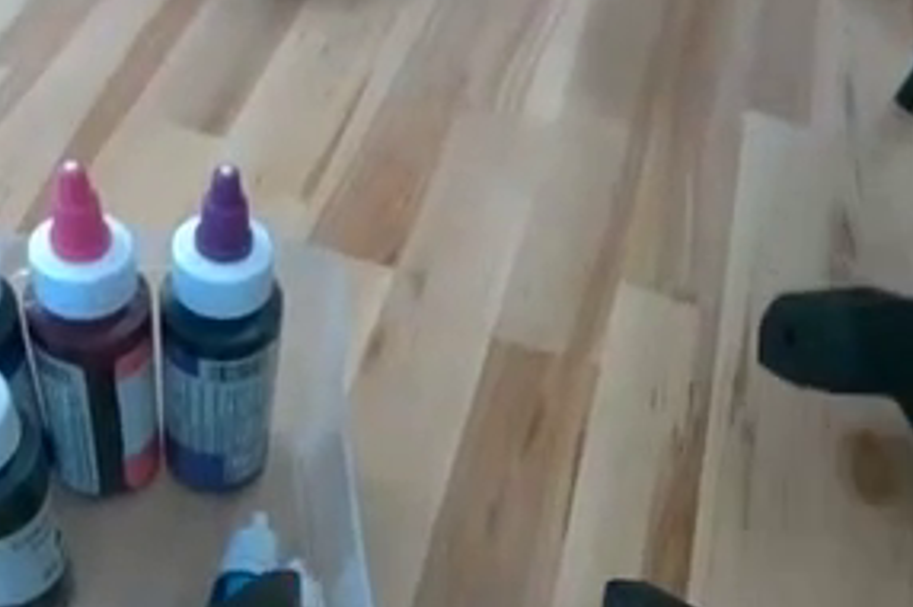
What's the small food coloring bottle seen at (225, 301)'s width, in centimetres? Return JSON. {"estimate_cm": 3.2}
